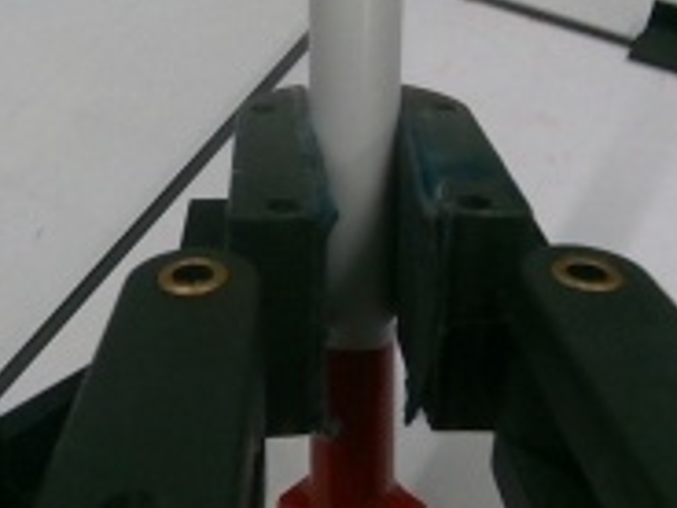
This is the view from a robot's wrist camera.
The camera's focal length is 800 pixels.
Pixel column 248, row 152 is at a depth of 9 cm.
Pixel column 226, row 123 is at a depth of 17 cm.
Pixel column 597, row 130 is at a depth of 16 cm.
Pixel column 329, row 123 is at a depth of 9 cm.
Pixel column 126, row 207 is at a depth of 16 cm.
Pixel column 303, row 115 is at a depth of 10 cm.
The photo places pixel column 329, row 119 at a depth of 9 cm.
